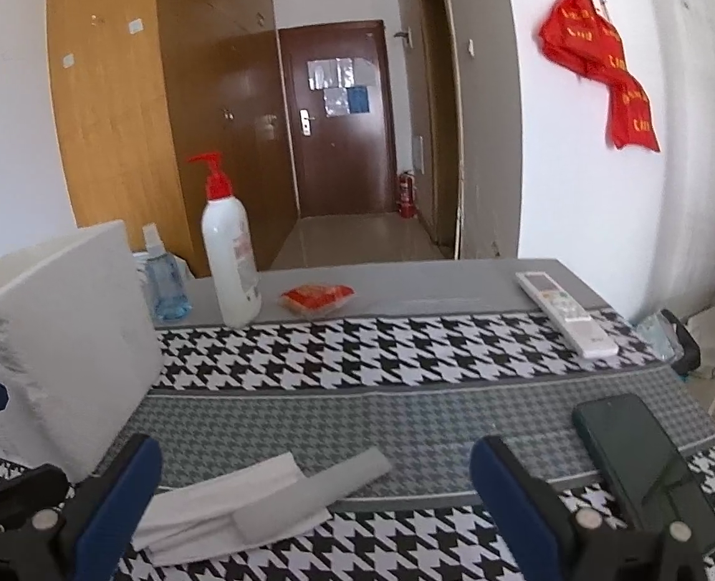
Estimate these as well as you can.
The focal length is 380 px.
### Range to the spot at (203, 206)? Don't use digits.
One hundred fifty-six centimetres

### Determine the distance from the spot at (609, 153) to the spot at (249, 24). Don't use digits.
Two hundred forty-three centimetres

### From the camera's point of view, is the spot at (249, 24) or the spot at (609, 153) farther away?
The spot at (249, 24)

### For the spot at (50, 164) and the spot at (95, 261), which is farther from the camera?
The spot at (50, 164)

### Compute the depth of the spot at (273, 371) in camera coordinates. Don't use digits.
Thirty-four centimetres

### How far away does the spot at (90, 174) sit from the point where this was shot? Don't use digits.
One hundred twenty-nine centimetres

